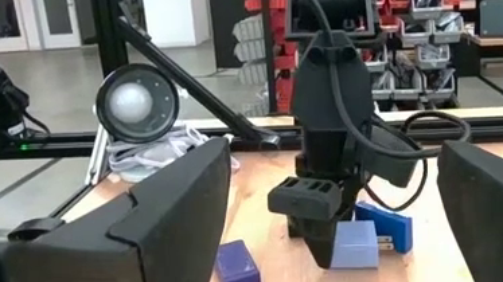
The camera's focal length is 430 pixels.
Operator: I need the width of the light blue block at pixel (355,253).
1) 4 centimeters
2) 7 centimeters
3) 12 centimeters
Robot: 1
